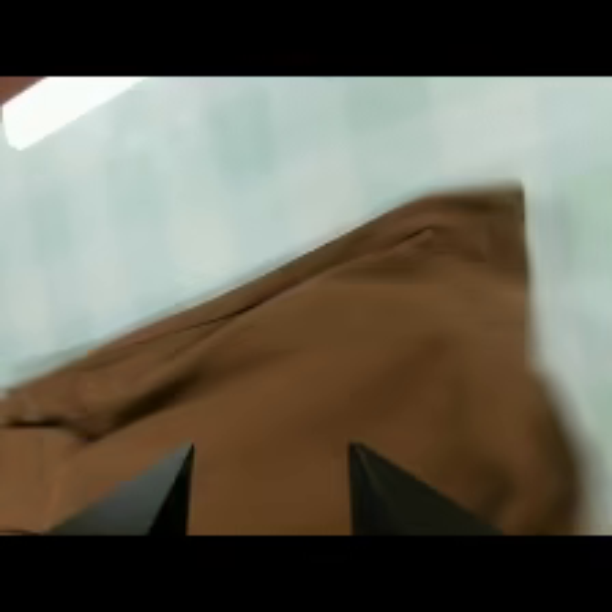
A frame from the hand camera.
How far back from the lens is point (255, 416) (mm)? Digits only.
326
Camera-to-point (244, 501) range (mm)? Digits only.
330
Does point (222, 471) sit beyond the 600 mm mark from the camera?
no
